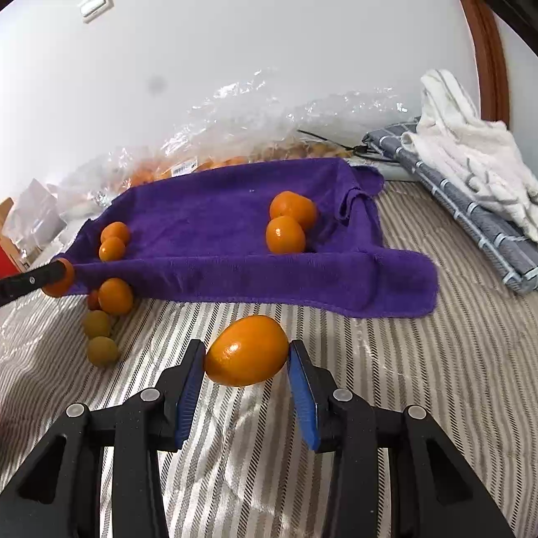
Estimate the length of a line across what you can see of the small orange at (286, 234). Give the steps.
Real span ≈ 3.0 cm
Opposite edges: (266, 236), (304, 233)
Span in pixels = √((304 − 266)² + (236 − 233)²) = 38 px
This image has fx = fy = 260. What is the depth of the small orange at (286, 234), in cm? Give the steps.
Distance = focal length × real span ÷ span in pixels = 260 × 3.0 ÷ 38 = 20.5 cm
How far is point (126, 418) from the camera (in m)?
0.061
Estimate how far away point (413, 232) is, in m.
0.209
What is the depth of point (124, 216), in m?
0.345
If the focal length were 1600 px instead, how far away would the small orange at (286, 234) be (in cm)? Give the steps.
Distance = focal length × real span ÷ span in pixels = 1600 × 3.0 ÷ 38 = 126.3 cm
